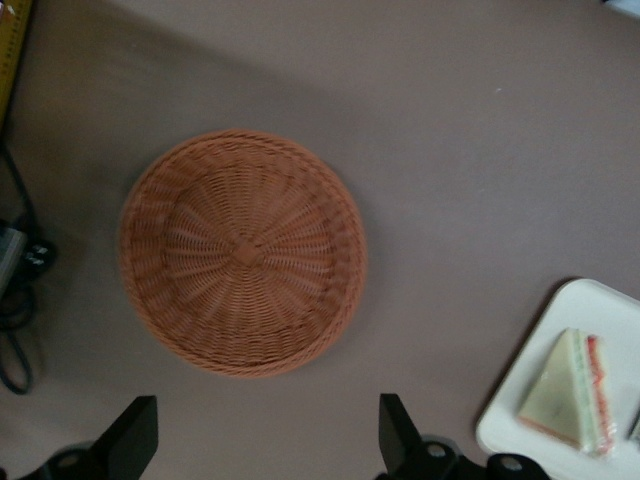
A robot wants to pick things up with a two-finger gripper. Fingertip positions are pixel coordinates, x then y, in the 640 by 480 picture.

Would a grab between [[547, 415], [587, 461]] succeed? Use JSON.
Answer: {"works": false, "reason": "slips"}

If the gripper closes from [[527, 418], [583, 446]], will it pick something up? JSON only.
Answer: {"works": false, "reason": "finger_hits_object"}

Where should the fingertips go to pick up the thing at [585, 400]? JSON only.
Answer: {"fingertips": [[562, 410], [619, 434]]}

